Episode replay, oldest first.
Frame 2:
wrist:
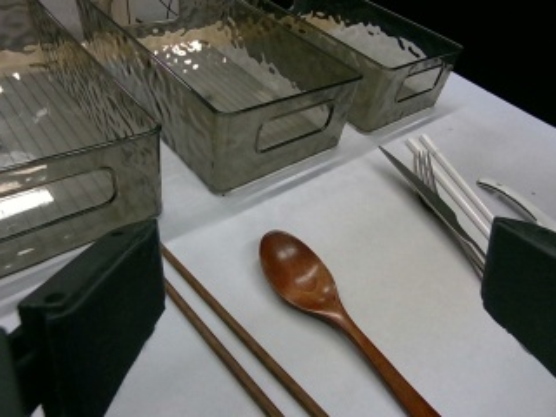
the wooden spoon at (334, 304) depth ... 9.4 inches
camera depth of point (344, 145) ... 15.2 inches
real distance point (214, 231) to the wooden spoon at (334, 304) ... 4.1 inches
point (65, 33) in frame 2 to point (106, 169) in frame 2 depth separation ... 3.3 inches
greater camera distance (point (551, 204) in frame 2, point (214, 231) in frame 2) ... Point (551, 204) in frame 2
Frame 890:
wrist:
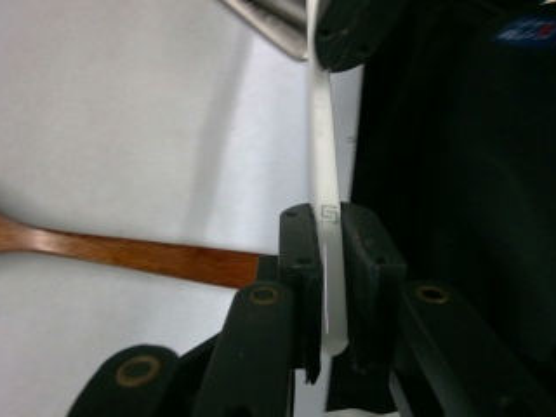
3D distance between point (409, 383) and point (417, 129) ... 7.4 inches
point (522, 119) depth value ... 8.4 inches
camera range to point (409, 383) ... 2.7 inches
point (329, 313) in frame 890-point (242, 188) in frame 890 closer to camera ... Point (329, 313) in frame 890
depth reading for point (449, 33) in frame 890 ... 9.5 inches
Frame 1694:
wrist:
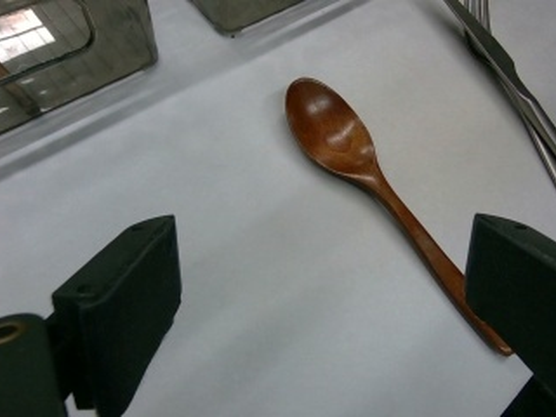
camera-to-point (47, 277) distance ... 6.9 inches
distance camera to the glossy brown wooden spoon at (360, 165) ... 8.1 inches
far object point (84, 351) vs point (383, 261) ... Point (383, 261)
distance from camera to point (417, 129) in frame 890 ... 8.9 inches
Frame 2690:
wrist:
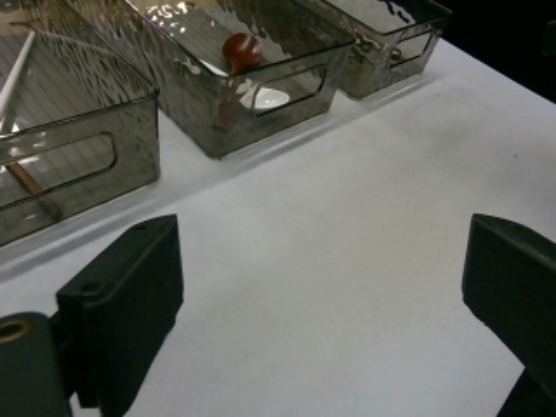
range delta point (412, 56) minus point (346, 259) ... 6.4 inches
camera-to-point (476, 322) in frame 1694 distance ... 7.4 inches
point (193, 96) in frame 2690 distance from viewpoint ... 11.4 inches
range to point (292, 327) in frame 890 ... 2.5 inches
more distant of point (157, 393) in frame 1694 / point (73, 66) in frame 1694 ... Point (73, 66) in frame 1694
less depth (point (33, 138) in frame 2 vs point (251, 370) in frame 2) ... Point (251, 370) in frame 2
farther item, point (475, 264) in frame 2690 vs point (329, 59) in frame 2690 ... Point (329, 59) in frame 2690
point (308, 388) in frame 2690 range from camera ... 8.3 inches
